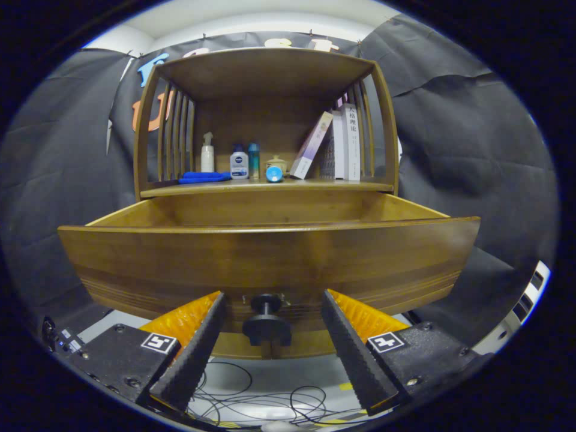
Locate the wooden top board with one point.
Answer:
[264, 69]

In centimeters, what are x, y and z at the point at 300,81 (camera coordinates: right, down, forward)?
(5.1, -49.5, 46.7)

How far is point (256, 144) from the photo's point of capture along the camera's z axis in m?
0.619

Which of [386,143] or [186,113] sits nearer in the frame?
[386,143]

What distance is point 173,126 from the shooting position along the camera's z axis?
45.2 centimetres

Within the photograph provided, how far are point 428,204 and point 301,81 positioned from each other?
0.821 m

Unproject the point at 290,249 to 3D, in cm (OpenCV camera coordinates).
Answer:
(0.2, 2.6, 13.1)

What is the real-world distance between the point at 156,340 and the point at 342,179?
54.1 centimetres

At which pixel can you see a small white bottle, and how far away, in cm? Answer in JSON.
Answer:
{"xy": [239, 165], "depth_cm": 61.3}

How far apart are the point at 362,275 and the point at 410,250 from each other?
0.052 m

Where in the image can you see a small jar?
(276,163)

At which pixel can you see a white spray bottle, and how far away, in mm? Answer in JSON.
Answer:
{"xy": [207, 154], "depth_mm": 587}

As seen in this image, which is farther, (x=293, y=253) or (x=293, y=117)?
(x=293, y=117)

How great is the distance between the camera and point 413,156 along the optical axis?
0.790m

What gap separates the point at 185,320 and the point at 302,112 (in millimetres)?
765

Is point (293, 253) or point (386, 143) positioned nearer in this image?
point (293, 253)

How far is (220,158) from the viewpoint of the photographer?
64.3 cm

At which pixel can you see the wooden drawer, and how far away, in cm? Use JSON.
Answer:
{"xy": [270, 255], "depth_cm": 13.1}

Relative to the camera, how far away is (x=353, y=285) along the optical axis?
0.483 ft

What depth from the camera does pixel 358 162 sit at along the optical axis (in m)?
0.501

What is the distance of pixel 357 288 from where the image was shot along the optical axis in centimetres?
14.9

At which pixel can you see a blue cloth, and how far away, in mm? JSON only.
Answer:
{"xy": [203, 177], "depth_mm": 514}

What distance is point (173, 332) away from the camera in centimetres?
7.1
